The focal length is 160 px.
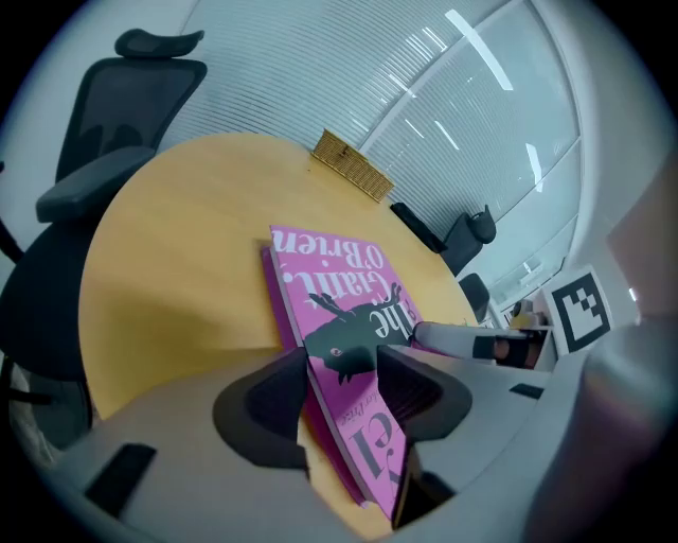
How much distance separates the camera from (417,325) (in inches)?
5.80

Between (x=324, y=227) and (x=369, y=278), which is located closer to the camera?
(x=369, y=278)

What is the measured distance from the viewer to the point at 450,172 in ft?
2.202

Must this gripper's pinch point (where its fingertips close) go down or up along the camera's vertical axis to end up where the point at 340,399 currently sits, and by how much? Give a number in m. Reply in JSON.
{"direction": "down", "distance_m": 0.027}

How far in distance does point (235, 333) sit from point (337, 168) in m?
0.548

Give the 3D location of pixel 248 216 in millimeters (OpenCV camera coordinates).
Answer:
(-98, -58, 152)

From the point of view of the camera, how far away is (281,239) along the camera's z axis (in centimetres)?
12.4

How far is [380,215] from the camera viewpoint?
45.2 cm

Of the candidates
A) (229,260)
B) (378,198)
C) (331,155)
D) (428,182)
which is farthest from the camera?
(428,182)

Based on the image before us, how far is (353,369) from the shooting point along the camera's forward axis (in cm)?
9.8

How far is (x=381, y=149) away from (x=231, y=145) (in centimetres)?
64.0

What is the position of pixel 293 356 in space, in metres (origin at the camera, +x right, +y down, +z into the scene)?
(-0.025, 0.046, 0.079)

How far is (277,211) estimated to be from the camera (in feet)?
0.605

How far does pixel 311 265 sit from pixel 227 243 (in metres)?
0.079

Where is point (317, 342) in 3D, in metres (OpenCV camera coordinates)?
(-0.015, 0.045, 0.097)

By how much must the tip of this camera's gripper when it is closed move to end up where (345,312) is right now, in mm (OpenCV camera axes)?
(-4, -24, 4)

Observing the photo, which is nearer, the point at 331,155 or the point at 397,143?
the point at 331,155

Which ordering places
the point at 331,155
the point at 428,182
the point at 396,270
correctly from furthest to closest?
the point at 428,182 → the point at 331,155 → the point at 396,270

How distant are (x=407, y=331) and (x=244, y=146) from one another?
414 millimetres

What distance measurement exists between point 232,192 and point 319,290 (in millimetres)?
162

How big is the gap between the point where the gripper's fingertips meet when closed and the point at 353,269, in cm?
6.0

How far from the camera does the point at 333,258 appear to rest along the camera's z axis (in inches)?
5.16

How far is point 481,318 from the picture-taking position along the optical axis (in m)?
1.026

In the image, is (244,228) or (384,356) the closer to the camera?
(384,356)

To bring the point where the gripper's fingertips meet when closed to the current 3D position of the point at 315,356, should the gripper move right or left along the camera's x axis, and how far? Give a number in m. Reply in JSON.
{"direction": "left", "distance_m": 0.024}

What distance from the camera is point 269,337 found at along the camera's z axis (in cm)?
10.0

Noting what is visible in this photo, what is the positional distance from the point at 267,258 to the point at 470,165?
1071 millimetres
